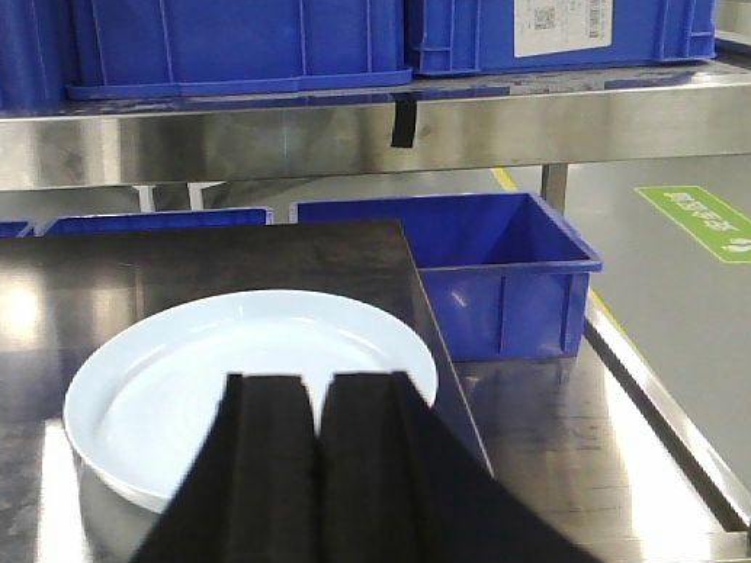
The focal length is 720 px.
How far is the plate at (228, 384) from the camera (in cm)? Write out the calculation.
Actual span ≈ 18.5 cm
Edges: (73, 446), (396, 318)
Apparent span = √((396 - 73)² + (446 - 318)²) = 347 px
Depth = focal length × actual span / apparent span = 720 × 18.5 / 347 = 38.4 cm
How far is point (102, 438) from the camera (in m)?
0.35
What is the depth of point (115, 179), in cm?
60.2
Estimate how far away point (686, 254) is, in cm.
221.3
